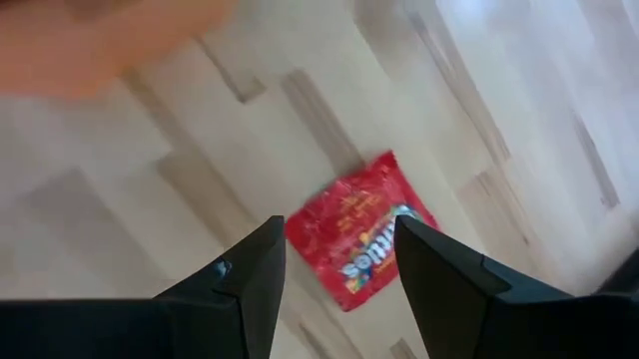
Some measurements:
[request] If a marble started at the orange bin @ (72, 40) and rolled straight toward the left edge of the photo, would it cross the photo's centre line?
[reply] no
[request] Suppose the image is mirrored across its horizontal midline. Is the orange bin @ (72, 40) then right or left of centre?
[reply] left
